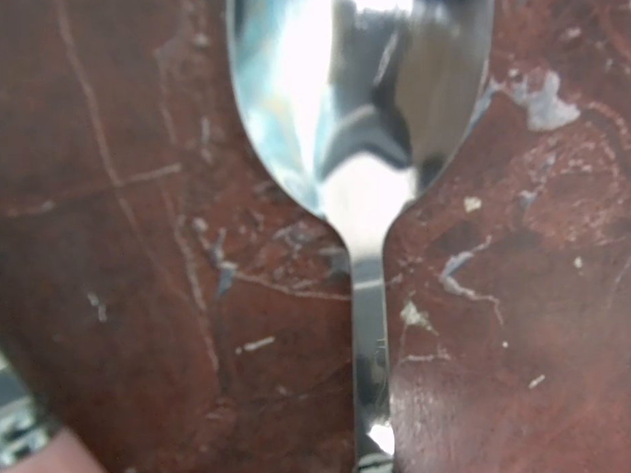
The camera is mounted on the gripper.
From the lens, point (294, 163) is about 7.0 cm away.
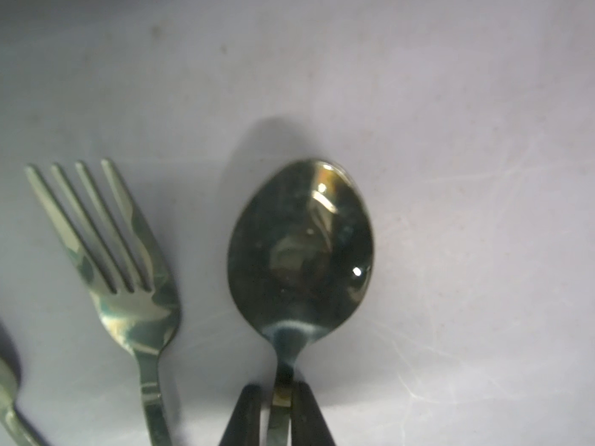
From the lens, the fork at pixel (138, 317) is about 7.9 cm away.
